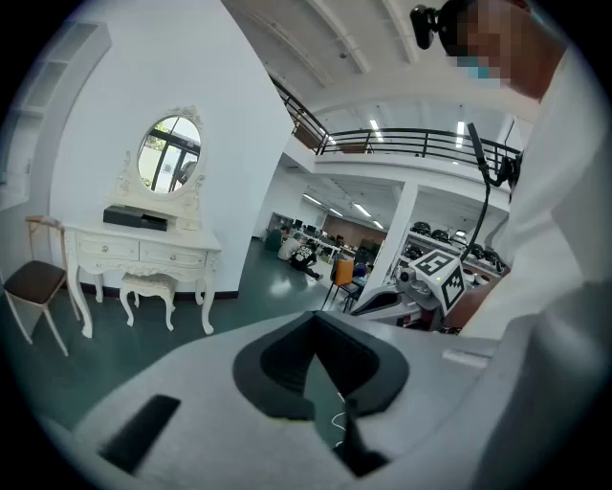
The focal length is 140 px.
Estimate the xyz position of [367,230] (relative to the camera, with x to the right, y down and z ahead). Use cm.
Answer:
(215.9, -49.8, 510.3)

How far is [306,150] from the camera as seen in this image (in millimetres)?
2932

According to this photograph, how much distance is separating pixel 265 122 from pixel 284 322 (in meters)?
1.646

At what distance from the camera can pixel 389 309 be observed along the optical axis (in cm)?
18.8

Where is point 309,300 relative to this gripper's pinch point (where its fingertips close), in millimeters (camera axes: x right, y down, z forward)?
(-5, 884, 2150)

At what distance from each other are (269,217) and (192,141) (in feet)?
9.888

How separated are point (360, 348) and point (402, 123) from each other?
175.11 inches

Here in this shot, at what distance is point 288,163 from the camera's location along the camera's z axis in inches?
121.81

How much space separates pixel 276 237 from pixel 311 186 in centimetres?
191.7

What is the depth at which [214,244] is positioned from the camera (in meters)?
0.894

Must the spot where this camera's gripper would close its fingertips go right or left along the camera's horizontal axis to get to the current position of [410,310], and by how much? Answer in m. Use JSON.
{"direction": "right", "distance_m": 0.140}

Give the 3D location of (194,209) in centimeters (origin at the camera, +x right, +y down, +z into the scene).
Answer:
(-93.7, -28.3, 98.4)

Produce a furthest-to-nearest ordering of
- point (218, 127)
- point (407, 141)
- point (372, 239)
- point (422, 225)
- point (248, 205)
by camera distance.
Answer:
point (372, 239) → point (407, 141) → point (422, 225) → point (248, 205) → point (218, 127)

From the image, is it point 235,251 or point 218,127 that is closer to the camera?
point 218,127

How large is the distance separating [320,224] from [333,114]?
3.380 meters

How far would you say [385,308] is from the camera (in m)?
0.193

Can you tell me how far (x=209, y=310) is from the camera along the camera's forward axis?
119.9cm

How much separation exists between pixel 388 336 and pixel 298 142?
135.91 inches

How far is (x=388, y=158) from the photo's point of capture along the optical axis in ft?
7.658

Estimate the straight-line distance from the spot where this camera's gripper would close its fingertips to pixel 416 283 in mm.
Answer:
187

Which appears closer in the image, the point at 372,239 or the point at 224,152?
the point at 224,152

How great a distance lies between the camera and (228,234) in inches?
51.05

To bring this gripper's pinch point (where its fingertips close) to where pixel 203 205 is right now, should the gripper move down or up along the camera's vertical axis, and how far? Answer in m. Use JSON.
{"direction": "up", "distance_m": 0.377}

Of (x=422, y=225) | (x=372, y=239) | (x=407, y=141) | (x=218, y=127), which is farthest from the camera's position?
(x=372, y=239)

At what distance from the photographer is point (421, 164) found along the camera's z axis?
191.4cm

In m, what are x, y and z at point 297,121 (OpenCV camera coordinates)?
(-0.239, -2.587, 2.503)

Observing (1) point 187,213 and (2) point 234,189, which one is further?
(2) point 234,189
